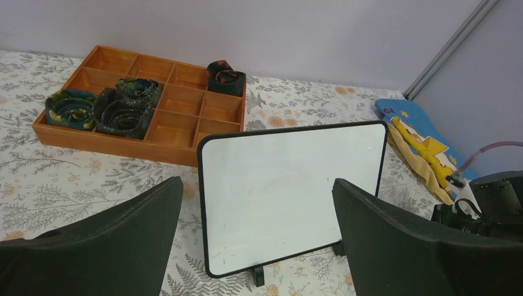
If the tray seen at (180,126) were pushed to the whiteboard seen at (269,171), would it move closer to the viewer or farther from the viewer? Closer
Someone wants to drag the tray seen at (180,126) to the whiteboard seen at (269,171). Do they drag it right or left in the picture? Right
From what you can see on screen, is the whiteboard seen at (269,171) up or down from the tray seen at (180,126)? Down
